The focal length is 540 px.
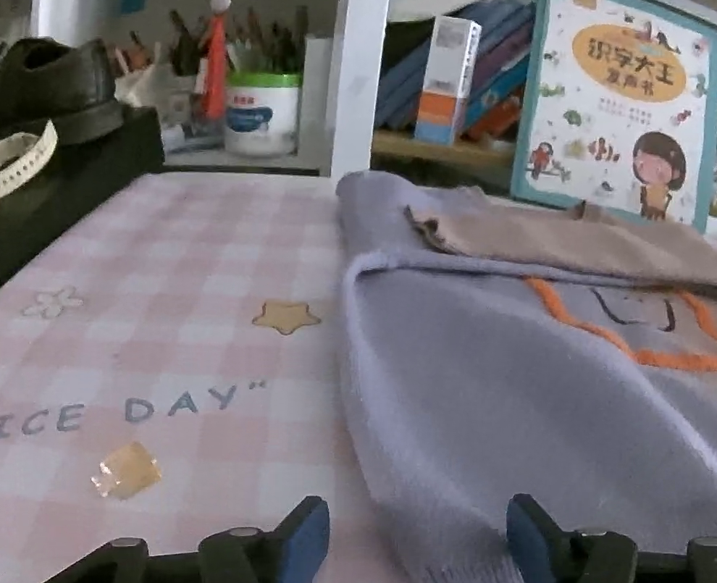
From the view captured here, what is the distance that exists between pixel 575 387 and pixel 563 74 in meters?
0.462

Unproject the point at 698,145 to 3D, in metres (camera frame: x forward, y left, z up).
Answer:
(0.540, -0.395, 0.192)

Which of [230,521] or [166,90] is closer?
[230,521]

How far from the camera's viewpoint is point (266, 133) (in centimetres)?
61.1

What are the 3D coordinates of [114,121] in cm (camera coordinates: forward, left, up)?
(46.9, 23.7, 17.0)

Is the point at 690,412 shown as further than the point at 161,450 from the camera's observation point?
Yes

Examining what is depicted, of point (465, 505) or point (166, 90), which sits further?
point (166, 90)

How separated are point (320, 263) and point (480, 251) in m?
0.105

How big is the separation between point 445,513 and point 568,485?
53 mm

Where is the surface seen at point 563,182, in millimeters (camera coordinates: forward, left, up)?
(554, -218, 125)

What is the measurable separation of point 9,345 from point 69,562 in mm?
151

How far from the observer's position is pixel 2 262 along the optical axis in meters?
0.313

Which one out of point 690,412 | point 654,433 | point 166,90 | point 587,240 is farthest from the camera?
point 166,90

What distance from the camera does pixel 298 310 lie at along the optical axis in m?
0.295

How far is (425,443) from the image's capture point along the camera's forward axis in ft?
0.609

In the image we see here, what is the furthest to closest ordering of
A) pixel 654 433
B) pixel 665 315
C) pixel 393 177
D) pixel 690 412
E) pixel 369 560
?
pixel 393 177 > pixel 665 315 > pixel 690 412 > pixel 654 433 > pixel 369 560

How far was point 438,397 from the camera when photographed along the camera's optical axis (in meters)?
0.212

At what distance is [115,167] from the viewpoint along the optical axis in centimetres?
46.9

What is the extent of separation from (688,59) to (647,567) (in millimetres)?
662

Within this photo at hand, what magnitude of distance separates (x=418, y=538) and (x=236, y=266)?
238 mm

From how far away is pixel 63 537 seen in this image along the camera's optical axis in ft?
0.481

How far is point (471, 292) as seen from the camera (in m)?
0.297

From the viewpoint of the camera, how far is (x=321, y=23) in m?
0.740
